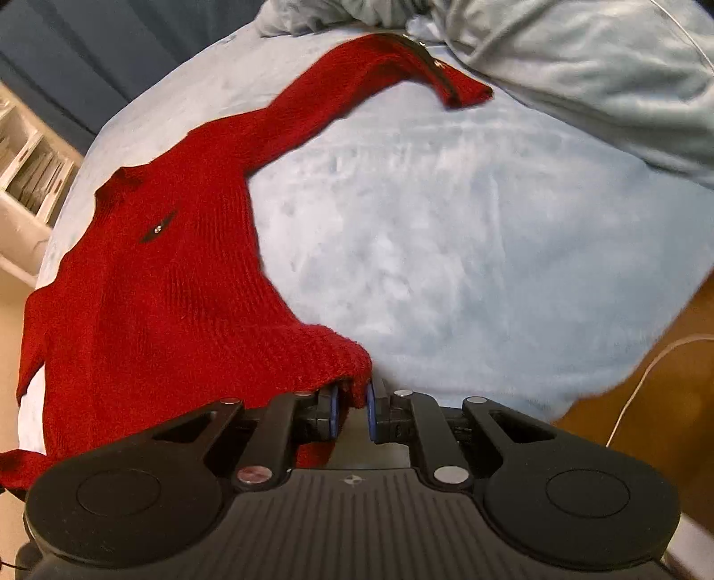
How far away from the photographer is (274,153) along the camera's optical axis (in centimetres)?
37.0

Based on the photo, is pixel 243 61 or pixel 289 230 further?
pixel 243 61

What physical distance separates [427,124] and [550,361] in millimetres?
269

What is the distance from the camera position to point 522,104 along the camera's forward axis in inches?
11.55

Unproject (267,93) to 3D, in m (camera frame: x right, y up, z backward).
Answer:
(-0.152, 0.359, -0.490)

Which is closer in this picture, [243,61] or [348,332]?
[348,332]

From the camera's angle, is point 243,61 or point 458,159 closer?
point 458,159

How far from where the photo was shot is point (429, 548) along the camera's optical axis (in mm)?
39

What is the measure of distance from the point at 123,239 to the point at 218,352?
0.342 meters

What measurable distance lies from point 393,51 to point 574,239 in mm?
324

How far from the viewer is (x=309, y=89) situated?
364mm

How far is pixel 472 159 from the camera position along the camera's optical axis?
0.919 ft

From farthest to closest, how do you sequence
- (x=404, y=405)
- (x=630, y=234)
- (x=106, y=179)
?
(x=106, y=179) > (x=630, y=234) > (x=404, y=405)

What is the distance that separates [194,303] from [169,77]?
4.003 feet

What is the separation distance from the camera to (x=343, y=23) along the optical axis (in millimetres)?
584

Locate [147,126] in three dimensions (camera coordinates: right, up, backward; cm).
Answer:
(-57.3, 48.0, -70.5)

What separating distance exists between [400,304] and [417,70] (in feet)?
1.005

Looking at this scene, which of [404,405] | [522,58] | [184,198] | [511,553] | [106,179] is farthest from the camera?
[106,179]

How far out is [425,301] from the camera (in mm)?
237

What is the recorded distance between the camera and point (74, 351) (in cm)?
33.8

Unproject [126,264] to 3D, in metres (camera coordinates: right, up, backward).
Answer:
(-0.307, 0.048, -0.376)

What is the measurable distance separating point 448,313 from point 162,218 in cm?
39.0

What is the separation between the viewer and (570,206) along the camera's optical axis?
0.751 feet
